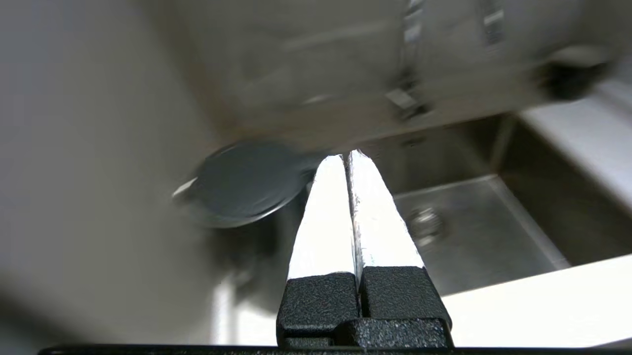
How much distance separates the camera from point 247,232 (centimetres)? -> 31.5 centimetres
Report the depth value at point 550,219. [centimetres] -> 67.8 centimetres
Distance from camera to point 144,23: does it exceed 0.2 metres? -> yes
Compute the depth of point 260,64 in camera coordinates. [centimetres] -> 65.4 centimetres
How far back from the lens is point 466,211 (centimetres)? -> 79.7 centimetres
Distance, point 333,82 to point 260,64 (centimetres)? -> 16.1 centimetres
